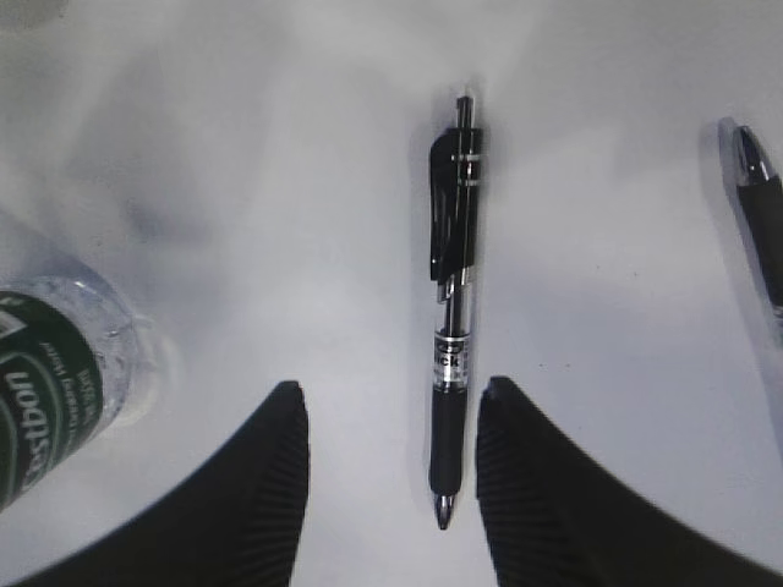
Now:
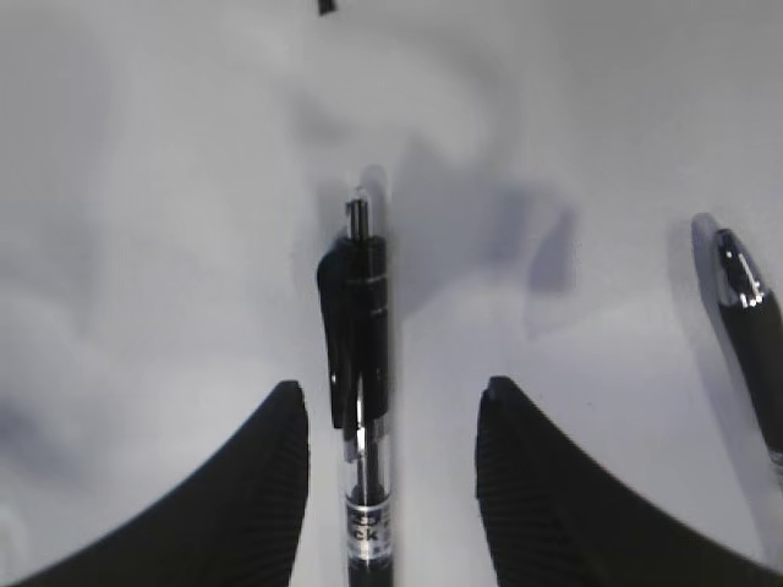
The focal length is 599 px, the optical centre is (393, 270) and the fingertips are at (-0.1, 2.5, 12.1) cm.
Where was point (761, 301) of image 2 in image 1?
[768, 180]
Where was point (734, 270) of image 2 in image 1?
[749, 158]
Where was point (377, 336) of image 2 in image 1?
[471, 202]
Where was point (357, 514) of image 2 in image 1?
[444, 344]
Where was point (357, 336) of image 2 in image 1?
[457, 200]
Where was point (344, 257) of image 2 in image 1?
[451, 139]
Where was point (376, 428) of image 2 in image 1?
[463, 276]
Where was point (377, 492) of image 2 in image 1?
[460, 328]
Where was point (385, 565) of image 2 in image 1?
[462, 390]
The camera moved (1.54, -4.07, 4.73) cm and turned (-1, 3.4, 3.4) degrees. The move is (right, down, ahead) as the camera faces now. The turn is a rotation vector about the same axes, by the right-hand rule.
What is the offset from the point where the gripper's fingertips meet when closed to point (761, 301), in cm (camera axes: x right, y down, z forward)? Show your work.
In image 1: (768, 180)
Lens distortion: small
Without the rotation = (768, 180) rotated by (1, -3.4, -3.4) degrees = (715, 152)
Parallax in y = 152 - 301 = -149 px
Pixels from centre = 152 - 270 = -118 px
Depth = (focal length · move down - pixels from centre · move ahead) / parallax = (599 · (-4.07) - (-118) · 4.73) / (-149) = (-2437.93 - (-558.14)) / (-149) = -1879.79 / (-149) = 12.6 cm
Right of the camera = (x - centre x) · depth / focal length = (761 - 393) · 12.6 / 599 = 7.7 cm
Down from the camera = (y - centre y) · depth / focal length = (301 - 270) · 12.6 / 599 = 0.7 cm
From the fingertips = (right, down, depth) - fingertips = (7.7, 0.7, 12.6) - (-0.1, 2.5, 12.1) = (7.8, -1.8, 0.5) cm
Between the fingers? no
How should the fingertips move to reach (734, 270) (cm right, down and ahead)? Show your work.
In image 1: (749, 158)
Lens distortion: small
Without the rotation = (749, 158) rotated by (1, -3.4, -3.4) degrees = (696, 132)
Parallax in y = 132 - 270 = -138 px
Pixels from centre = 132 - 270 = -138 px
Depth = (focal length · move down - pixels from centre · move ahead) / parallax = (599 · (-4.07) - (-138) · 4.73) / (-138) = (-2437.93 - (-652.74)) / (-138) = -1785.19 / (-138) = 12.9 cm
Right of the camera = (x - centre x) · depth / focal length = (734 - 393) · 12.9 / 599 = 7.3 cm
Down from the camera = (y - centre y) · depth / focal length = (270 - 270) · 12.9 / 599 = 0.0 cm
From the fingertips = (right, down, depth) - fingertips = (7.3, 0.0, 12.9) - (-0.1, 2.5, 12.1) = (7.4, -2.5, 0.8) cm
Between the fingers? no
